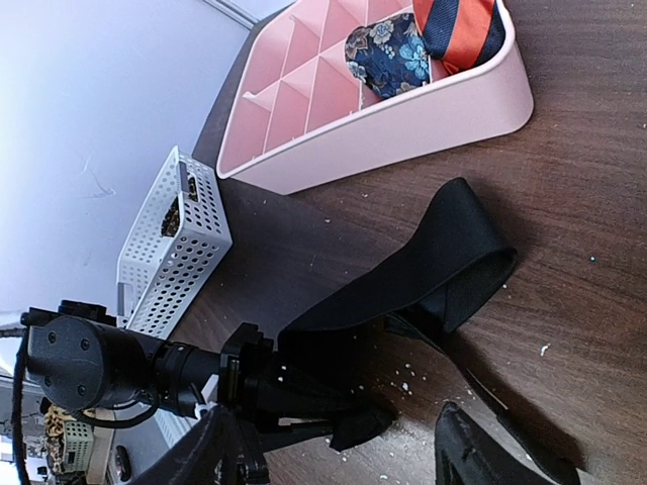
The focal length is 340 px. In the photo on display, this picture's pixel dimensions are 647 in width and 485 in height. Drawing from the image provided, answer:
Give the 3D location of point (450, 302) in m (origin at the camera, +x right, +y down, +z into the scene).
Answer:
(0.081, 0.041, 0.217)

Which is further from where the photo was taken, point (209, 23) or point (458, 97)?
point (209, 23)

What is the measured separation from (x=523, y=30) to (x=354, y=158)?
0.195m

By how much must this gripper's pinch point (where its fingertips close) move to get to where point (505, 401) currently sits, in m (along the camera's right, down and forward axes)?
(0.109, 0.046, 0.085)

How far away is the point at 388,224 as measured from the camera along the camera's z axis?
0.280 m

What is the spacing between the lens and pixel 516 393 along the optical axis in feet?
0.574

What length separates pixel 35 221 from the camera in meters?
0.546

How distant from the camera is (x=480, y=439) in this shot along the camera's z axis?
0.225 ft

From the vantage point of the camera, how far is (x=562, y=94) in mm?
196

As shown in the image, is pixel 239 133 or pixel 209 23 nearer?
pixel 239 133

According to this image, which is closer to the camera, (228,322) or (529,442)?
(529,442)

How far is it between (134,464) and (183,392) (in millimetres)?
590

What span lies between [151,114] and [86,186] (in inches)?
8.40

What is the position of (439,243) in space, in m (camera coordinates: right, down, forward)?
(0.072, 0.002, 0.216)

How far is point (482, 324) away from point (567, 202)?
0.320 feet

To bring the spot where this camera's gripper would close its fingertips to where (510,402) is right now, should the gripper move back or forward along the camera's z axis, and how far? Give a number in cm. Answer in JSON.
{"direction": "forward", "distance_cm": 8.3}

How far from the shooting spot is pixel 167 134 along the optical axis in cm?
69.4

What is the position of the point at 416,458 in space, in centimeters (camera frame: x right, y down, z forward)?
(6.2, 15.4, 20.4)

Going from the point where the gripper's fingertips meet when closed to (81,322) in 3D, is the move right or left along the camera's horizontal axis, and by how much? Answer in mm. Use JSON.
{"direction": "left", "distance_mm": 146}

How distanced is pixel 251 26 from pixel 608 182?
845mm

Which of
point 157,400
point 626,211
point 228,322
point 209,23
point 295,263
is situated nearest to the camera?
point 626,211

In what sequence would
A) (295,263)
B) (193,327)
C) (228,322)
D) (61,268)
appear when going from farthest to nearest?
(61,268) > (193,327) > (228,322) > (295,263)

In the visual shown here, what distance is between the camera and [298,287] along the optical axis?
336mm

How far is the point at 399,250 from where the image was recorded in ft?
0.861

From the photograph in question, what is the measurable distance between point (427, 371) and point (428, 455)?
2.43 inches

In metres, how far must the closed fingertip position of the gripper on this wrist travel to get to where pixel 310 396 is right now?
0.142

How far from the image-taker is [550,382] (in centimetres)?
16.2
